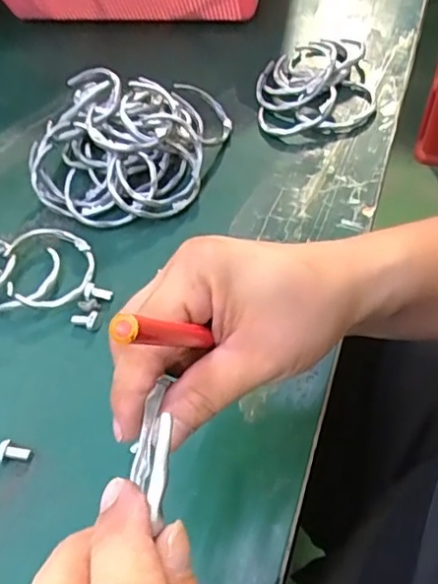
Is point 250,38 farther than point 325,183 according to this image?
Yes

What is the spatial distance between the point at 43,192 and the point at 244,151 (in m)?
0.153

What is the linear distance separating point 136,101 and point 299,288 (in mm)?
272

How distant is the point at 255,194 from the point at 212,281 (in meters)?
0.227

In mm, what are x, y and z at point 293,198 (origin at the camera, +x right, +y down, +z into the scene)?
(56, -68, 423)

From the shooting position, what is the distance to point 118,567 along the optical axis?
0.490 ft

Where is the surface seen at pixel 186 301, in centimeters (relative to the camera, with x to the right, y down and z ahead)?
(-1.2, 0.4, 22.4)

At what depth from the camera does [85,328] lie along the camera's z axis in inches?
15.24

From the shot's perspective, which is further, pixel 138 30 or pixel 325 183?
pixel 138 30

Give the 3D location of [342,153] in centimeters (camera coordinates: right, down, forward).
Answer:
(9.6, -10.7, 44.4)

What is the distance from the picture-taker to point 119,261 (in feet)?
1.380

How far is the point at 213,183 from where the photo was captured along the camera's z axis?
450mm

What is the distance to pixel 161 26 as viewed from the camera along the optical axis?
1.861 feet

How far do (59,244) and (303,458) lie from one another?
0.753 ft

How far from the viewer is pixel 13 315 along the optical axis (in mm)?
404

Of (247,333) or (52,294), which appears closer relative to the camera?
(247,333)

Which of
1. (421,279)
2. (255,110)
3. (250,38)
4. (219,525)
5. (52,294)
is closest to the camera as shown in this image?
(421,279)

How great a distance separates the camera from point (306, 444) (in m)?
0.319

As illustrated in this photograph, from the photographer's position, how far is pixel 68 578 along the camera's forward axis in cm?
15.7

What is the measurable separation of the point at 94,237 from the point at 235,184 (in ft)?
0.365

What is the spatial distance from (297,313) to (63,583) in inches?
4.74

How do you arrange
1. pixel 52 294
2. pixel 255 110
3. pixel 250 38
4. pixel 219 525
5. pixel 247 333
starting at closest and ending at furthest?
pixel 247 333
pixel 219 525
pixel 52 294
pixel 255 110
pixel 250 38

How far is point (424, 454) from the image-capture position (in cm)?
44.7
